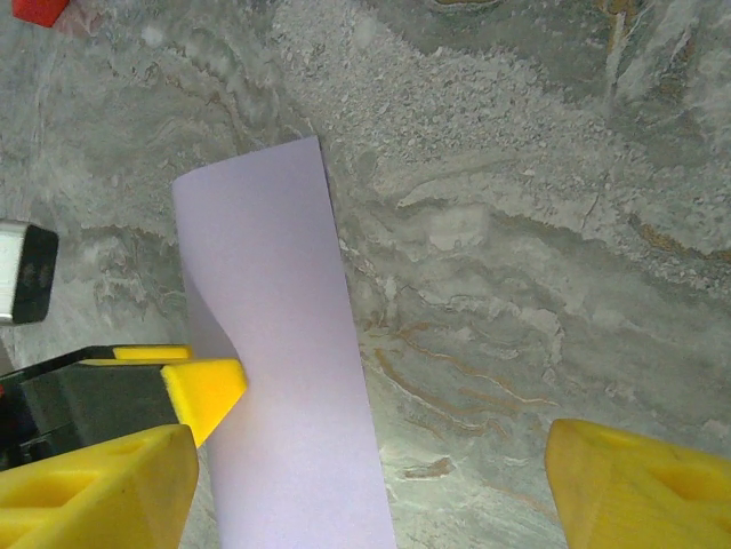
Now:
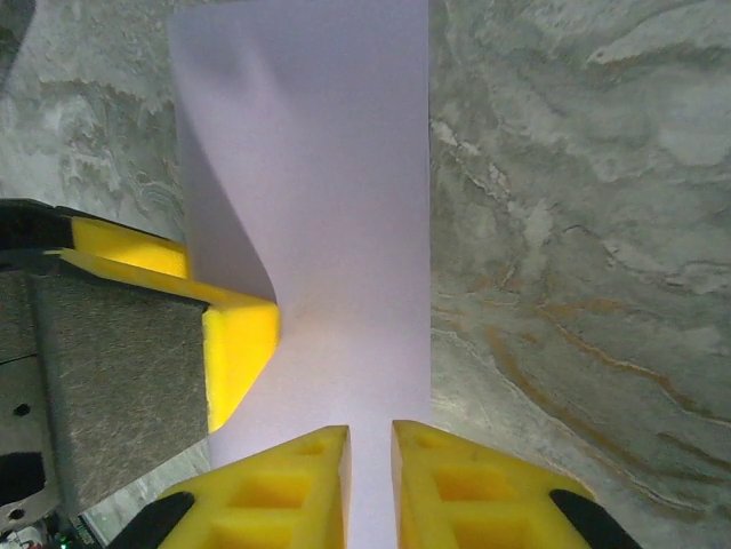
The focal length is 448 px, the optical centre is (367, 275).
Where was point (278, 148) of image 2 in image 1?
[255, 260]
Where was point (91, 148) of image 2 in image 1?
[123, 272]
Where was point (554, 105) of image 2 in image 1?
[387, 227]
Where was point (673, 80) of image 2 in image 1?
[429, 213]
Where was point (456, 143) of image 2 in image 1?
[348, 249]
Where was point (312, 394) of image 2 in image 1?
[287, 420]
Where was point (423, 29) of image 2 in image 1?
[325, 191]
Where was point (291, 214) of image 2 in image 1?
[265, 301]
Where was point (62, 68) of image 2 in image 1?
[101, 218]
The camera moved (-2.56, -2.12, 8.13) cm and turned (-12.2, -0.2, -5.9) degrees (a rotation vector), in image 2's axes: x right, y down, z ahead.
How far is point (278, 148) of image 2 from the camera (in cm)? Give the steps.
Same point in image 1: (255, 260)
Lens distortion: small
Corrected for the turn = (255, 260) rotated by (12.2, 0.2, 5.9) degrees = (260, 151)
Shift in x = 260 - 278 = -18 px
Pixels from centre = 260 - 367 = -107 px
Depth = (focal length × move right - pixels from centre × move ahead) / shift = (448 × (-2.56) - (-107) × 8.13) / (-18) = (-1146.88 - (-869.91)) / (-18) = -276.97 / (-18) = 15.4 cm
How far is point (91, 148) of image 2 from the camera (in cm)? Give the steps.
Same point in image 1: (123, 272)
Lens distortion: small
Corrected for the turn = (123, 272) rotated by (12.2, 0.2, 5.9) degrees = (124, 149)
Shift in x = 124 - 91 = 33 px
Pixels from centre = 124 - 367 = -243 px
Depth = (focal length × move right - pixels from centre × move ahead) / shift = (448 × (-2.56) - (-243) × 8.13) / 33 = (-1146.88 - (-1975.59)) / 33 = 828.71 / 33 = 25.1 cm
